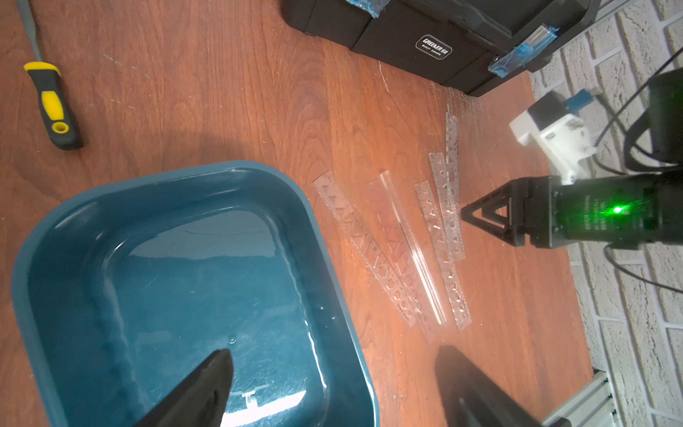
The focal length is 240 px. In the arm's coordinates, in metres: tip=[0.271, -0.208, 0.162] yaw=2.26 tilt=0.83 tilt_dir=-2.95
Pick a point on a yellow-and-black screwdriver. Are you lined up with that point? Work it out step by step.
Yellow-and-black screwdriver: at (55, 111)
Where the gripper would land if it went straight down: (263, 311)
Gap right in the picture ≈ -0.157 m
Gap up in the picture ≈ 0.136 m
Picture right, in the arm's axes = (cos(yaw), sin(yaw)) = (cos(2.26), sin(2.26)) = (-0.636, 0.772)
Picture up, in the arm's axes = (-sin(yaw), cos(yaw)) = (-0.772, -0.636)
Move = gap right × picture right + gap up × picture up = -0.157 × (-0.636, 0.772) + 0.136 × (-0.772, -0.636) = (-0.005, -0.208) m
Target = tip + move = (0.271, -0.208) + (-0.005, -0.208) = (0.266, -0.416) m
Length of the move = √((-0.005)² + (-0.208)²) = 0.208 m
Lined up (within 0.02 m)? 0.208 ≥ 0.02, so no
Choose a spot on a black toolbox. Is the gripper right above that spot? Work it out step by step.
Black toolbox: at (442, 39)
Where the gripper would land if it went straight down: (263, 311)
Gap right in the picture ≈ 0.189 m
Gap up in the picture ≈ 0.312 m
Picture right, in the arm's axes = (cos(yaw), sin(yaw)) = (cos(2.26), sin(2.26)) = (-0.636, 0.772)
Picture up, in the arm's axes = (-sin(yaw), cos(yaw)) = (-0.772, -0.636)
Move = gap right × picture right + gap up × picture up = 0.189 × (-0.636, 0.772) + 0.312 × (-0.772, -0.636) = (-0.361, -0.053) m
Target = tip + move = (0.271, -0.208) + (-0.361, -0.053) = (-0.090, -0.261) m
Length of the move = √((-0.361)² + (-0.053)²) = 0.365 m
Lined up (within 0.02 m)? 0.365 ≥ 0.02, so no
